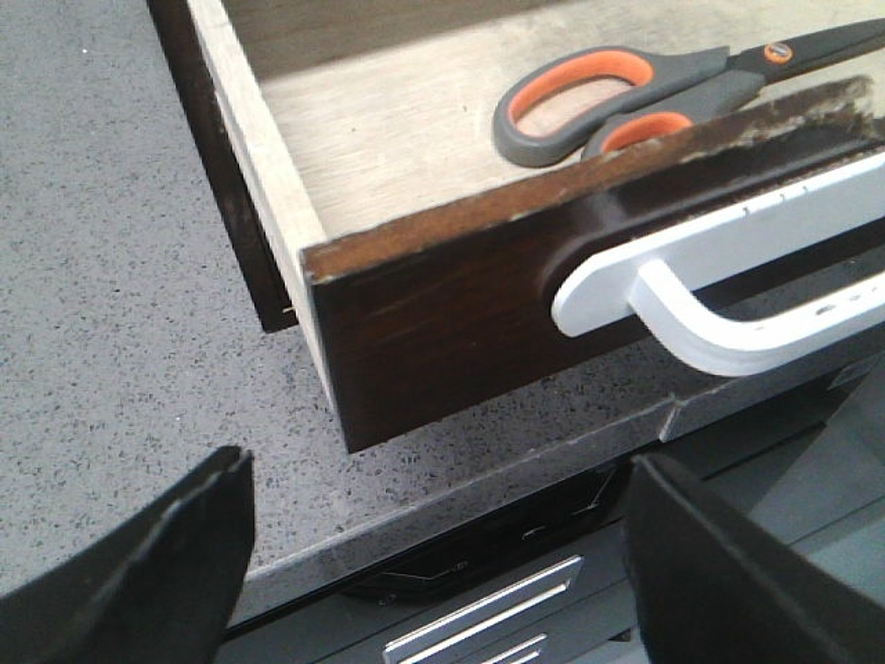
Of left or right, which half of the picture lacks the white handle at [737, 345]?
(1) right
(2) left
2
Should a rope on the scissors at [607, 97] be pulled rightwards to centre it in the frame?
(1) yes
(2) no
2
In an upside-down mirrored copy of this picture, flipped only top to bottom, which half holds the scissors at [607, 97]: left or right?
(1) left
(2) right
2
